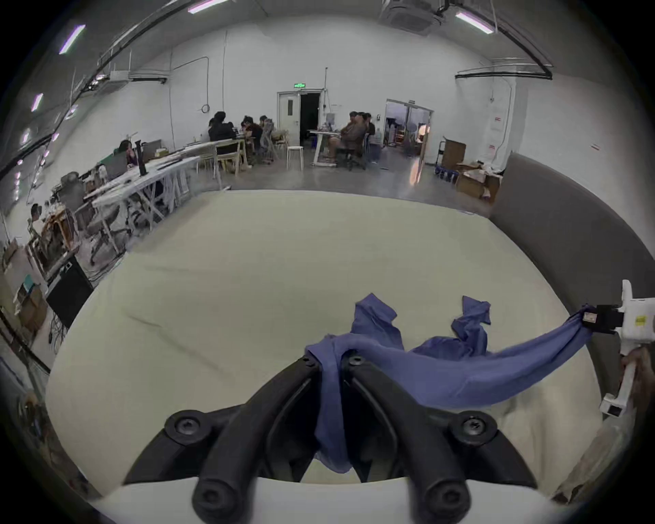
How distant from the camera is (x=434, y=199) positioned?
113.76 inches

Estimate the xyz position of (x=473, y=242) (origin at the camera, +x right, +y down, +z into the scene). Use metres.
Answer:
(0.673, -0.092, 0.735)

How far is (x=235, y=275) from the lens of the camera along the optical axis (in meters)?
0.500

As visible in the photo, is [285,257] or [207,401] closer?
[207,401]

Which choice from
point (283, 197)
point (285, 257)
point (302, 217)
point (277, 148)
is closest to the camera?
point (285, 257)

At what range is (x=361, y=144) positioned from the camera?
3.505 m

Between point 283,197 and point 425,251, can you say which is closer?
point 425,251

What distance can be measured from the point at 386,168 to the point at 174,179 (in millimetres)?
4715

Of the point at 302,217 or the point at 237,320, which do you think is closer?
the point at 237,320

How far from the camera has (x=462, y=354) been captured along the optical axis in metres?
0.323

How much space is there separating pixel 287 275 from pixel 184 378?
0.358 m

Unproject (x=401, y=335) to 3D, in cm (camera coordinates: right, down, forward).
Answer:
(15.9, 15.9, 38.4)

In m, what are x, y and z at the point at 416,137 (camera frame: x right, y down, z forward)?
(3.112, -4.364, 5.440)

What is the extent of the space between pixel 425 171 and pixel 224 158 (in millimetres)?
5316

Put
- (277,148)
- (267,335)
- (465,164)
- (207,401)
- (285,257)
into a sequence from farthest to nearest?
(277,148) → (465,164) → (285,257) → (267,335) → (207,401)

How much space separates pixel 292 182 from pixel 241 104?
499.3cm

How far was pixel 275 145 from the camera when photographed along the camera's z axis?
4433 mm

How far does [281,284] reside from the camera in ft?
1.602

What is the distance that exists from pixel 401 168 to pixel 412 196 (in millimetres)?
2402

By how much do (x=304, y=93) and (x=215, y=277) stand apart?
22.436 ft

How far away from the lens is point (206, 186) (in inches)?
106.85

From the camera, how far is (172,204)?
0.824 meters

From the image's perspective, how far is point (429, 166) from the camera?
5740 millimetres
